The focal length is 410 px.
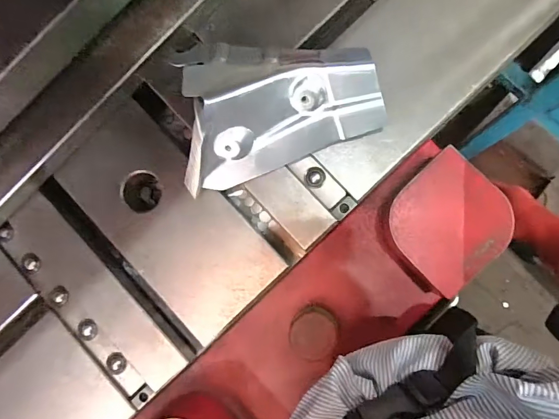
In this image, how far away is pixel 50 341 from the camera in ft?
1.604

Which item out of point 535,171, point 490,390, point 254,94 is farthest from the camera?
point 535,171

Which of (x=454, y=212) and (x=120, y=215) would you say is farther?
(x=120, y=215)

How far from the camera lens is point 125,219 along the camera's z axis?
476mm

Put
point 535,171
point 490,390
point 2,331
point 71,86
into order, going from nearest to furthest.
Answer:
1. point 490,390
2. point 71,86
3. point 2,331
4. point 535,171

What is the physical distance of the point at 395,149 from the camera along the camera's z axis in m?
0.448

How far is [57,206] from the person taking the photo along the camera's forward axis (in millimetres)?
487

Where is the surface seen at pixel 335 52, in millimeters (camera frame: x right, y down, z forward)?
(57, -157, 407)

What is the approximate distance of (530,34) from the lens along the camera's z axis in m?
0.427

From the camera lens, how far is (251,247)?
0.450 meters

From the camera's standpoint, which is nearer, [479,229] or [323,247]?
[479,229]

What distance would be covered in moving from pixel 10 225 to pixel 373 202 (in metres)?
0.429

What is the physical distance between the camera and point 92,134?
47.9cm

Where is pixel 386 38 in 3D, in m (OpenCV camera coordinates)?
(0.120, -0.192, 0.450)

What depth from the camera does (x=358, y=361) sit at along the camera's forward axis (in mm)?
363

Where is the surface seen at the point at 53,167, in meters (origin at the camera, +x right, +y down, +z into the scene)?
(-0.250, -0.048, 0.480)

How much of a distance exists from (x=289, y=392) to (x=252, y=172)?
0.266 m

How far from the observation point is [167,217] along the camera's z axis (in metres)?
0.475

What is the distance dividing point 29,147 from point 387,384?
1.403ft

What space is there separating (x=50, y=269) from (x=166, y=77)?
0.260 m

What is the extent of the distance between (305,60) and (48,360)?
1.430 ft

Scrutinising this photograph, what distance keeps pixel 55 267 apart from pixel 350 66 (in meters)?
0.399
